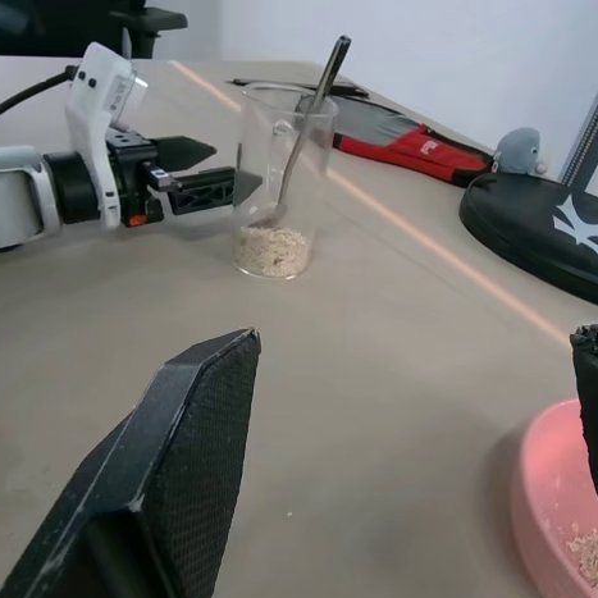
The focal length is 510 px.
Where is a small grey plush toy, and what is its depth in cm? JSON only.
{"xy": [517, 150], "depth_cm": 64.4}
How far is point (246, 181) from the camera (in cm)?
33.7
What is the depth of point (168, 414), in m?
0.066
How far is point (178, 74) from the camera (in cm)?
72.6
